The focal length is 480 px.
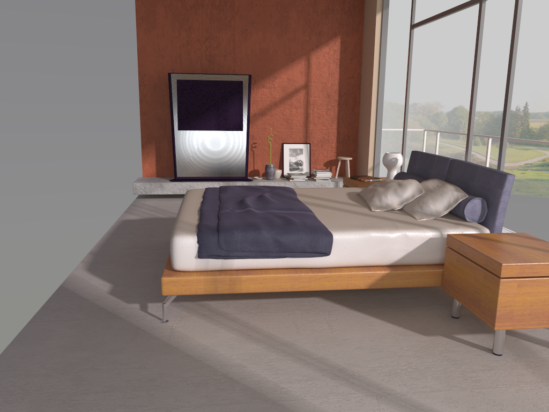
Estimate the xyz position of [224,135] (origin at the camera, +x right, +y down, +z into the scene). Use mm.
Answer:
(-742, -1055, 7118)

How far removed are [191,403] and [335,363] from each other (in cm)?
82

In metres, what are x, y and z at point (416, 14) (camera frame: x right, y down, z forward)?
(6.77, -9.14, 22.68)

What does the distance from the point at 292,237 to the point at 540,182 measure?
70.3ft

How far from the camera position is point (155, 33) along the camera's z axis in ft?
23.4

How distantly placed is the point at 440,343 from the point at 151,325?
1.79 meters

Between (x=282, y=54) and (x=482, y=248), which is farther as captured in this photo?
(x=282, y=54)

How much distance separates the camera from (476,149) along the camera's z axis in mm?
22208

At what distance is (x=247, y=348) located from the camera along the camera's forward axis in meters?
2.76

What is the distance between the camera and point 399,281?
323 cm

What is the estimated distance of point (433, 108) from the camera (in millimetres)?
22948

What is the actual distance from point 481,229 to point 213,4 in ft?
18.1

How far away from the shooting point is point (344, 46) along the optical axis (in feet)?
24.6

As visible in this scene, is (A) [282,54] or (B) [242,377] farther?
(A) [282,54]

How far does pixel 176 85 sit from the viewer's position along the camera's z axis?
22.8ft

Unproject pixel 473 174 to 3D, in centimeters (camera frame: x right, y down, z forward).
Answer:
(157, -25, 375)

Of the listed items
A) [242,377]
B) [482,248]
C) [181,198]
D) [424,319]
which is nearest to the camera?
[242,377]

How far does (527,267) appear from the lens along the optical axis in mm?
2582

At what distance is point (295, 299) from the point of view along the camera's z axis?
3481mm

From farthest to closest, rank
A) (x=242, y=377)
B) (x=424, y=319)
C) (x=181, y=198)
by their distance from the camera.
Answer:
(x=181, y=198)
(x=424, y=319)
(x=242, y=377)

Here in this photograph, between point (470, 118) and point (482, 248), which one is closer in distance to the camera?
point (482, 248)

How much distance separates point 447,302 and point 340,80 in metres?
4.95

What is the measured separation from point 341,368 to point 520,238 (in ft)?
4.91
